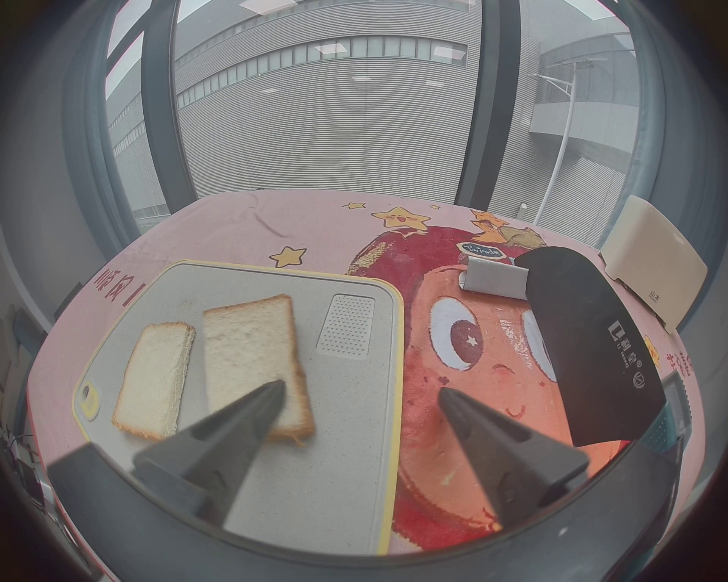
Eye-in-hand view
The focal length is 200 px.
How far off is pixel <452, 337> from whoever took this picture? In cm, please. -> ~12 cm
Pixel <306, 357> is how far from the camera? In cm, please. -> ~10 cm
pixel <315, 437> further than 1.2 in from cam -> yes
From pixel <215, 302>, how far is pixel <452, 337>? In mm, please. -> ~174 mm
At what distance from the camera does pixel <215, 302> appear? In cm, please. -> ~13 cm
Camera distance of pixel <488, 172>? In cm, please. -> ~47 cm
